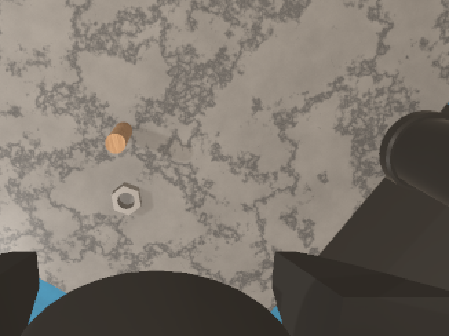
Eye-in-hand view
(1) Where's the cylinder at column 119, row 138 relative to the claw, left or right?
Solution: left
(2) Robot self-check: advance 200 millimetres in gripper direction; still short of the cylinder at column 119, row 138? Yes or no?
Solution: yes
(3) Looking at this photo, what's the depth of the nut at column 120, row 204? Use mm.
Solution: 521
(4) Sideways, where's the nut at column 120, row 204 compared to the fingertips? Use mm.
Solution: 44 to the left
